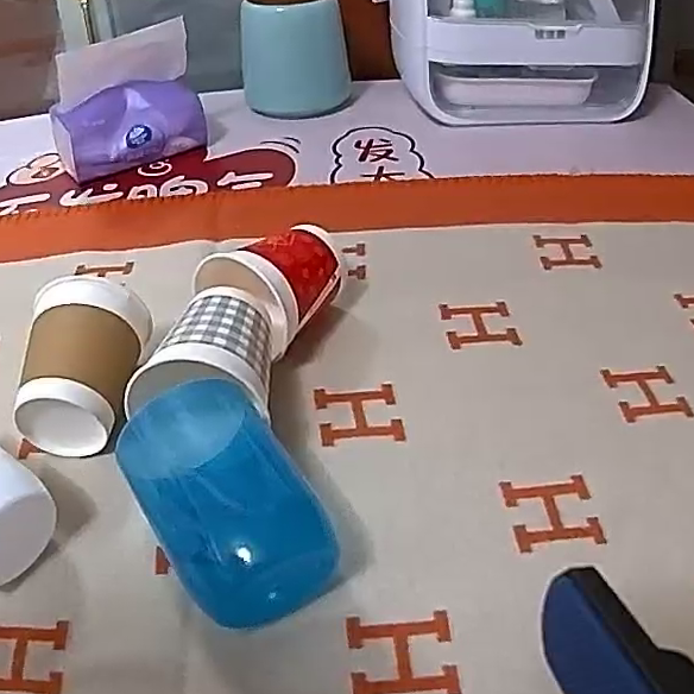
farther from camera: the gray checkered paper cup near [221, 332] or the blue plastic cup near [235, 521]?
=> The gray checkered paper cup
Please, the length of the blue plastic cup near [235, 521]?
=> Approx. 11.5 centimeters
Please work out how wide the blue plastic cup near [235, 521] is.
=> Approx. 6.7 centimeters
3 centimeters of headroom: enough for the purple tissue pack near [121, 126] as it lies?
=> No
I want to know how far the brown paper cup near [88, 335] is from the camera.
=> Approx. 38.9 centimeters
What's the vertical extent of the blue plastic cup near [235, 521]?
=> Approx. 6.2 centimeters
